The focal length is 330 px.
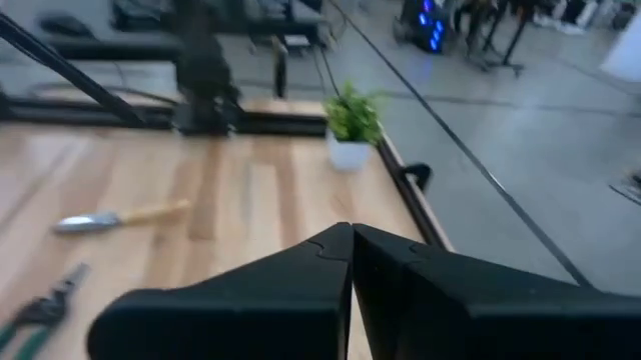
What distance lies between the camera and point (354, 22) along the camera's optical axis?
15.577 ft

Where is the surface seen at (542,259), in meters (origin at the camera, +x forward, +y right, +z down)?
(1.713, 1.175, 0.418)

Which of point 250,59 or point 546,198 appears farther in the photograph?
point 250,59

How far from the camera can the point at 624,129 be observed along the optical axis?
10.737 ft

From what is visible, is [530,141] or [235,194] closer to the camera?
[235,194]

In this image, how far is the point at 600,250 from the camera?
1840mm

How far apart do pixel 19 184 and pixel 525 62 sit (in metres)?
5.372

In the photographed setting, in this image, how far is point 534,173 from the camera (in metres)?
2.384

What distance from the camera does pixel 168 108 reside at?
0.674 m

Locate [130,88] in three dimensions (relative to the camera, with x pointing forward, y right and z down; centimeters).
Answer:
(75.6, -44.4, -21.6)

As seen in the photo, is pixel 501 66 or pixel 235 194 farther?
pixel 501 66

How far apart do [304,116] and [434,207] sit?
4.546 ft

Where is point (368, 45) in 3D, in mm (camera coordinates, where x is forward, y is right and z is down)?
(4172, 609, -1737)

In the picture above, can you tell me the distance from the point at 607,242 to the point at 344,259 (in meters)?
2.517

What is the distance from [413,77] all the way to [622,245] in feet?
7.696

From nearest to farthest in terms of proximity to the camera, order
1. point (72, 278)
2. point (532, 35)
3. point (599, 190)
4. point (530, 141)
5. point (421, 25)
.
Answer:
point (72, 278)
point (599, 190)
point (530, 141)
point (421, 25)
point (532, 35)

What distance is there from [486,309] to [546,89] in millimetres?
4806

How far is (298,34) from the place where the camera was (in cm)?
101.6

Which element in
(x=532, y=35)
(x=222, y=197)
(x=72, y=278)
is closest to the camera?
(x=72, y=278)

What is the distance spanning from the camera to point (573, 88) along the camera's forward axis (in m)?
4.050

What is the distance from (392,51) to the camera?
4082 millimetres

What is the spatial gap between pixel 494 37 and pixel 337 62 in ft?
7.112

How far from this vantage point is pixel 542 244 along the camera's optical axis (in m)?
1.802
